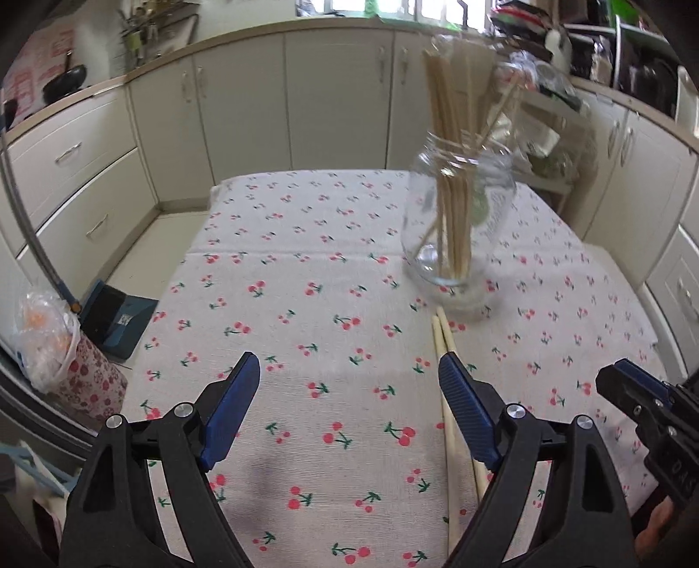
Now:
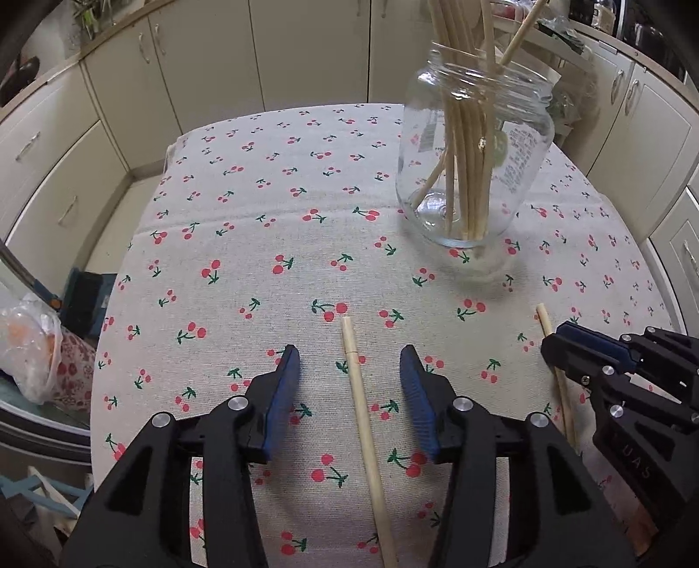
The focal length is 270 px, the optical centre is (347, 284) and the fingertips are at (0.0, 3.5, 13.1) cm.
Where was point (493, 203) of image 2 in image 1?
[477, 252]
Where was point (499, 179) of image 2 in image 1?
[483, 233]
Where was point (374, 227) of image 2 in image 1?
[383, 268]
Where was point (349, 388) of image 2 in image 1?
[358, 375]
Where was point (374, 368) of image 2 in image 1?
[377, 363]
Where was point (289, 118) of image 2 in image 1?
[320, 179]
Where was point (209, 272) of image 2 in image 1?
[255, 289]
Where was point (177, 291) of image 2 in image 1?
[226, 299]
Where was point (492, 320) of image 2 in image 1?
[470, 337]
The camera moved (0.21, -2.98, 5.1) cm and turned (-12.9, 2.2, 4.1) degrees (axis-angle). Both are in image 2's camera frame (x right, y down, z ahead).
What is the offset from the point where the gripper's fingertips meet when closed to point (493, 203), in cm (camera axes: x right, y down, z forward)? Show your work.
Same point in image 1: (477, 252)
Lens distortion: too large to triangulate
Depth by eye ≈ 14.7 cm
Right of the camera ≈ 9.2 cm
Down from the camera ≈ -5.1 cm
Offset = (right, down, depth) − fingertips = (9.2, -5.1, 14.7) − (0.0, 3.5, 13.1) = (9.2, -8.6, 1.6) cm
If I closed now, would that point be between the fingertips? no
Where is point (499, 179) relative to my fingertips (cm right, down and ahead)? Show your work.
Same point in image 1: (483, 233)
Lens distortion: too large to triangulate
Depth by eye ≈ 13.1 cm
Right of the camera ≈ 8.8 cm
Down from the camera ≈ -6.1 cm
Offset = (right, down, depth) − fingertips = (8.8, -6.1, 13.1) − (0.0, 3.5, 13.1) = (8.8, -9.6, 0.0) cm
If I closed now, would that point be between the fingertips? no
